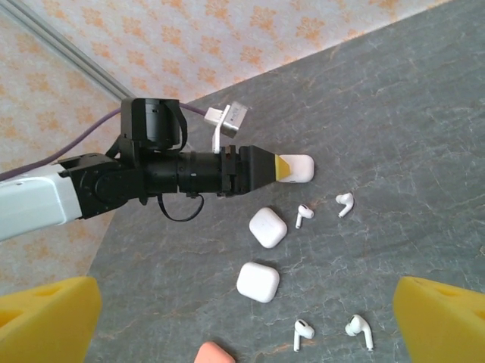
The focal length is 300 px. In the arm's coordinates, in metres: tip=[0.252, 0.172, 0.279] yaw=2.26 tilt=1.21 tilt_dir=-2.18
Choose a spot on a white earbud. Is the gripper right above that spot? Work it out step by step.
White earbud: at (304, 330)
Going straight down, the gripper lands: below the image
Gap right in the image ~ -0.103 m
Gap up in the image ~ 0.041 m
Image right, in the arm's axes = (cos(yaw), sin(yaw)) = (cos(2.26), sin(2.26)) = (-0.636, 0.772)
Image up, in the arm's axes = (-sin(yaw), cos(yaw)) = (-0.772, -0.636)
Move = gap right * image right + gap up * image up = -0.103 * (-0.636, 0.772) + 0.041 * (-0.772, -0.636) = (0.034, -0.106) m
Target = tip + move = (0.252, 0.172) + (0.034, -0.106) = (0.286, 0.066) m
Distance to move = sqrt(0.034**2 + (-0.106)**2) = 0.111 m
Lined up (within 0.02 m)? 0.111 >= 0.02, so no
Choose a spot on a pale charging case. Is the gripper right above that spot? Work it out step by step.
Pale charging case: at (258, 280)
Going straight down, the gripper lands: below the image
Gap right in the image ~ -0.153 m
Gap up in the image ~ 0.105 m
Image right, in the arm's axes = (cos(yaw), sin(yaw)) = (cos(2.26), sin(2.26)) = (-0.636, 0.772)
Image up, in the arm's axes = (-sin(yaw), cos(yaw)) = (-0.772, -0.636)
Move = gap right * image right + gap up * image up = -0.153 * (-0.636, 0.772) + 0.105 * (-0.772, -0.636) = (0.016, -0.185) m
Target = tip + move = (0.252, 0.172) + (0.016, -0.185) = (0.268, -0.013) m
Distance to move = sqrt(0.016**2 + (-0.185)**2) = 0.186 m
Lined up (within 0.02 m)? 0.186 >= 0.02, so no
